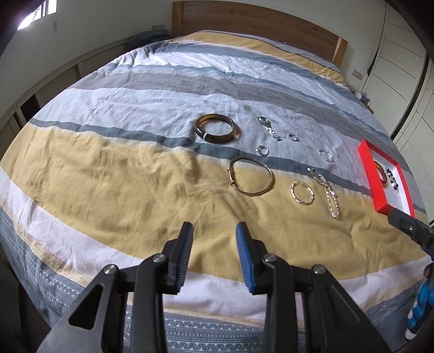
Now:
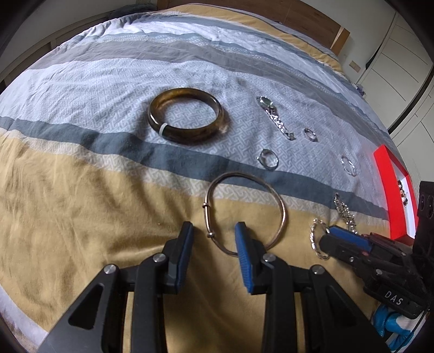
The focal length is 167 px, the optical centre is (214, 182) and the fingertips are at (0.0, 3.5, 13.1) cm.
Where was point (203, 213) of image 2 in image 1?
[228, 172]
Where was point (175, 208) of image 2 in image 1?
[212, 169]
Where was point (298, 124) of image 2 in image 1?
[285, 131]
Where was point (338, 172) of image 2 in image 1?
[313, 157]
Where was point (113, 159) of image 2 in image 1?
[179, 149]
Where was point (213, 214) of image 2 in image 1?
[233, 173]
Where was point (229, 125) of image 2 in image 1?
[240, 134]
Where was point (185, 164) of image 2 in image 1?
[217, 152]
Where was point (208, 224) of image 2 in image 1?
[230, 177]
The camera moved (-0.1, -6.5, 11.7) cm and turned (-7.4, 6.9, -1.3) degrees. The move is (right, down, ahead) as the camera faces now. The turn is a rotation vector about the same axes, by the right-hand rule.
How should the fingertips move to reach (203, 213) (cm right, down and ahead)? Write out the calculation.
Match in image 1: (228, 172)
Lens distortion: small
With the camera's turn undone = (228, 172) rotated by (7.4, -6.9, 1.3) degrees = (208, 150)
Shift in y = 150 - 213 = -63 px
Pixels from centre = 150 - 182 = -32 px
Depth = (focal length × move down - pixels from centre × move ahead) / shift = (167 × (-6.5) - (-32) × 11.7) / (-63) = (-1085.5 - (-374.4)) / (-63) = -711.1 / (-63) = 11.3 cm
Right of the camera = (x - centre x) × depth / focal length = (203 - 214) × 11.3 / 167 = -0.7 cm
Down from the camera = (y - centre y) × depth / focal length = (213 - 182) × 11.3 / 167 = 2.1 cm
From the fingertips = (right, down, depth) - fingertips = (-0.7, 2.1, 11.3) - (0.0, 3.5, 13.1) = (-0.7, -1.4, -1.8) cm
Would closing now pinch that exact spot? maybe
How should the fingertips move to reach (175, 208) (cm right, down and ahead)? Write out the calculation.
Match in image 1: (212, 169)
Lens distortion: small
With the camera's turn undone = (212, 169) rotated by (7.4, -6.9, 1.3) degrees = (192, 146)
Shift in y = 146 - 208 = -62 px
Pixels from centre = 146 - 182 = -36 px
Depth = (focal length × move down - pixels from centre × move ahead) / shift = (167 × (-6.5) - (-36) × 11.7) / (-62) = (-1085.5 - (-421.2)) / (-62) = -664.3 / (-62) = 10.7 cm
Right of the camera ≈ -2.7 cm
Down from the camera ≈ 1.7 cm
From the fingertips = (right, down, depth) - fingertips = (-2.7, 1.7, 10.7) - (0.0, 3.5, 13.1) = (-2.7, -1.8, -2.4) cm
Would closing now pinch that exact spot? no
